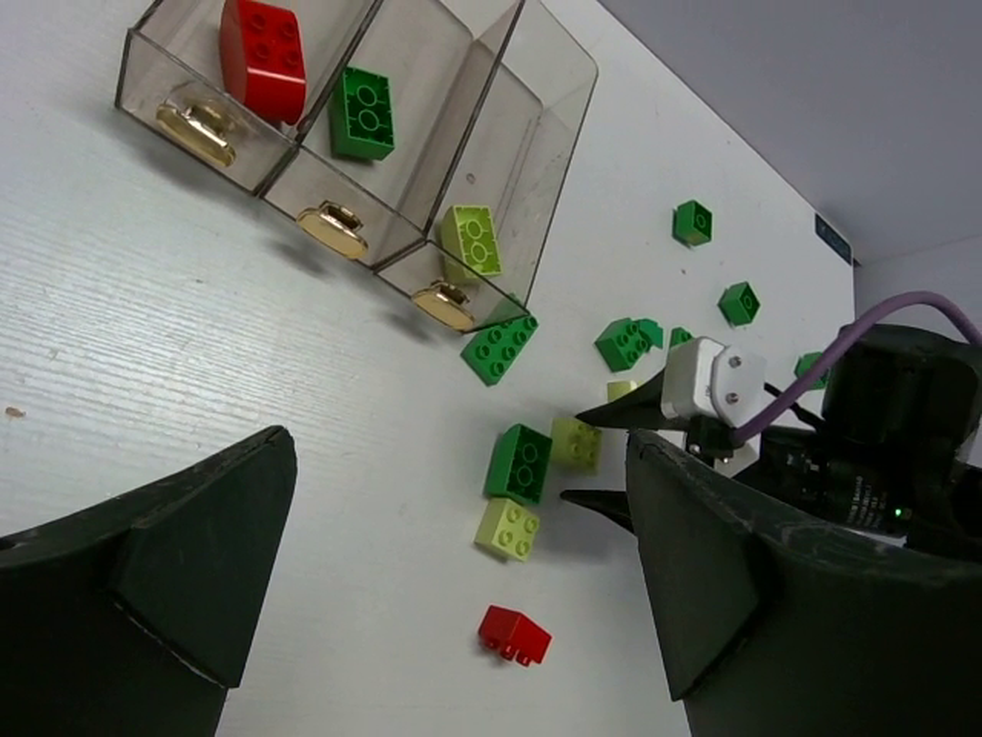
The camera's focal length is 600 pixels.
width across the pale yellow-green lego at (507, 533) ... 3.6 cm
the dark green lego at (362, 131) breadth ... 3.7 cm
the dark green lego at (362, 131) z distance from camera ... 36.2 cm
the dark green lego at (362, 131) major axis length ... 5.4 cm
farther from lens, the pale yellow-green lego at (507, 533) or the red lego at (264, 76) ... The pale yellow-green lego
